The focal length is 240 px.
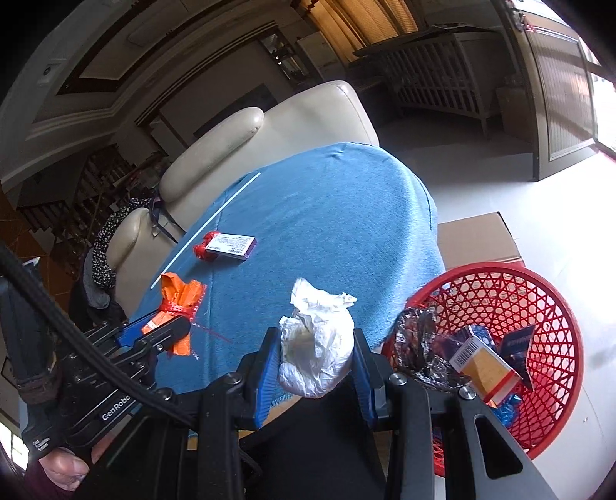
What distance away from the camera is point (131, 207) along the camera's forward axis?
89.6 centimetres

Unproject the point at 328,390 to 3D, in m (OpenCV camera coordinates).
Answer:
(0.008, 0.057, 0.103)

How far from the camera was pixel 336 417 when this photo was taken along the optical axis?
0.702 feet

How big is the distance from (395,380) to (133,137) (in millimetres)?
5721

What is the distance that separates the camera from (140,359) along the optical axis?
12.1cm

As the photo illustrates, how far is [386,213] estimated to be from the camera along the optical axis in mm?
307

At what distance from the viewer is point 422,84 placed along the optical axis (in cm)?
138.1

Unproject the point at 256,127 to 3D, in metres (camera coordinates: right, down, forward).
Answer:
(-0.204, -0.528, 0.736)

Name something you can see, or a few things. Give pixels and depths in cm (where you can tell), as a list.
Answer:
- red mesh basket (512, 292)
- crumpled white plastic bag (317, 342): 9.9 cm
- cardboard box (477, 239): 38.3 cm

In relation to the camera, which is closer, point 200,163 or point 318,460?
point 318,460

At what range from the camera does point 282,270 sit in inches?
13.56

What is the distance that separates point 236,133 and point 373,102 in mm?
2069

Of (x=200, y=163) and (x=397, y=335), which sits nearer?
(x=397, y=335)

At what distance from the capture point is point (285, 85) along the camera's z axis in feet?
11.637

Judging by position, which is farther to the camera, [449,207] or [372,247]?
[449,207]

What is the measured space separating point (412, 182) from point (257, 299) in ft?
0.988

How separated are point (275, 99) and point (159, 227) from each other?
423.0 cm

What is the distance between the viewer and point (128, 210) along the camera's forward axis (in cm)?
88.5
